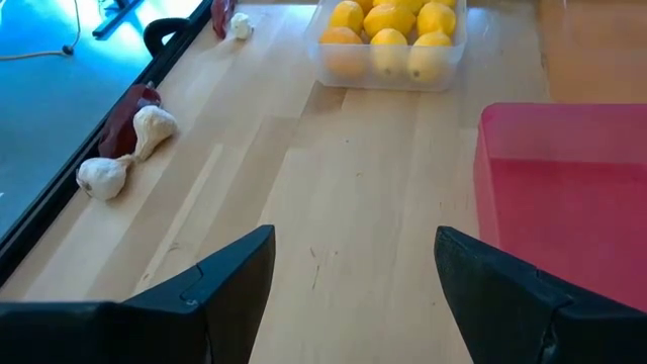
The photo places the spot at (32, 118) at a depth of 77.6 inches.
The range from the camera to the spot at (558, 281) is 2.8 inches.
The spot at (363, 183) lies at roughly 13.5 inches from the camera.
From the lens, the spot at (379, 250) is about 11.8 inches away.
